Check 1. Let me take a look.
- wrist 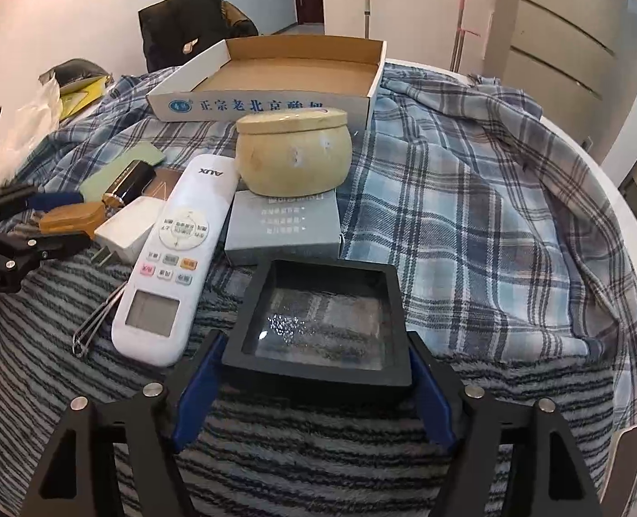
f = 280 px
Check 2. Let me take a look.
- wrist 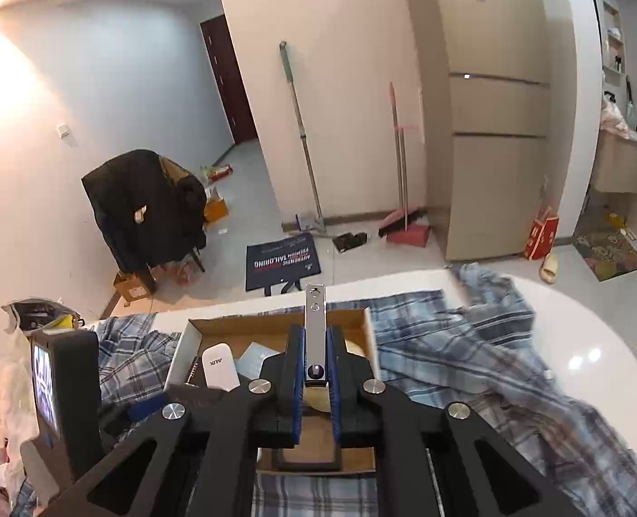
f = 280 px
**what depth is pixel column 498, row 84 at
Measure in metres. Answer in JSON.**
{"answer_m": 0.759}

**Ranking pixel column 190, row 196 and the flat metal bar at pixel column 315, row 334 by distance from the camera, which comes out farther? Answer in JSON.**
{"answer": "pixel column 190, row 196"}

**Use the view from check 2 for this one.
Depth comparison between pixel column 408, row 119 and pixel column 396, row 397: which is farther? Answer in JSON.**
{"answer": "pixel column 408, row 119"}

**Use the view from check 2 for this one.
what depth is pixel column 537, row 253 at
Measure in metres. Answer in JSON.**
{"answer_m": 1.217}

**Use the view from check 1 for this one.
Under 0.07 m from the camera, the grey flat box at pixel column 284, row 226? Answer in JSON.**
{"answer": false}

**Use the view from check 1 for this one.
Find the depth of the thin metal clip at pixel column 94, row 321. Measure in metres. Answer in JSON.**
{"answer_m": 0.106}

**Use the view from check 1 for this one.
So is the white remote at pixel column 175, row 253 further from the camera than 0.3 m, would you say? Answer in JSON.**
{"answer": false}

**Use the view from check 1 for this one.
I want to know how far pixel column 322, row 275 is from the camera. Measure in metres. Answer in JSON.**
{"answer_m": 0.134}

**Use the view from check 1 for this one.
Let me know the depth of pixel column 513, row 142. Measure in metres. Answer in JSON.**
{"answer_m": 0.205}

